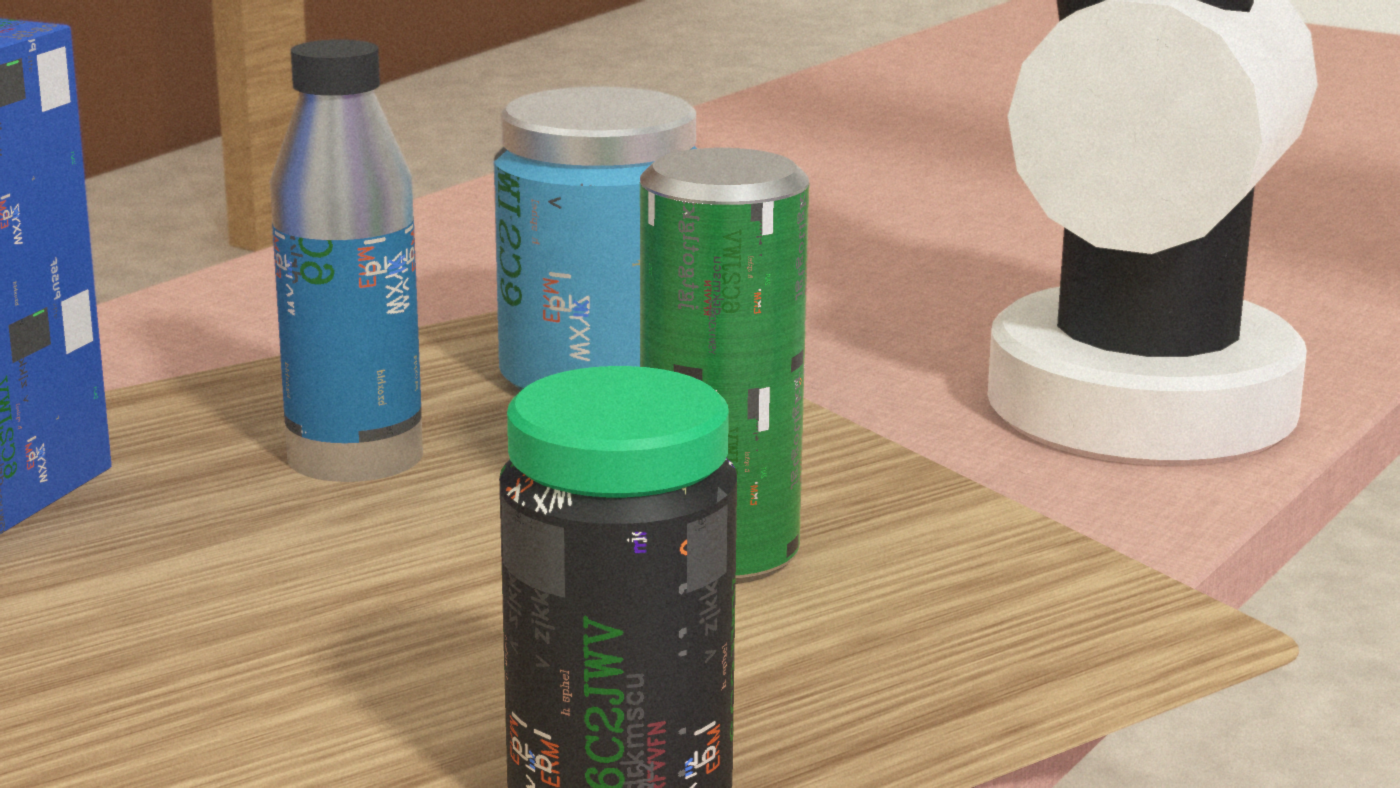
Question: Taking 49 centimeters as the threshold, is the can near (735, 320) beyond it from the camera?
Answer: Yep.

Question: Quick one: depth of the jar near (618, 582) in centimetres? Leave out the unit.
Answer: 54.0

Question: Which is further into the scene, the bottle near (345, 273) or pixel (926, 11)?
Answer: pixel (926, 11)

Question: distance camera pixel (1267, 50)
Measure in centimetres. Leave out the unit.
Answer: 79.2

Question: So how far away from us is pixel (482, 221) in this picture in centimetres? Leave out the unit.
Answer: 110.7

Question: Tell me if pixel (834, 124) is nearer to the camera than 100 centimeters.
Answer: Nope.

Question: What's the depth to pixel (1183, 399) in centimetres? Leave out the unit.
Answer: 80.5

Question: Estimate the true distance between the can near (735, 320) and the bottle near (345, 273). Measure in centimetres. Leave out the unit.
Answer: 16.0

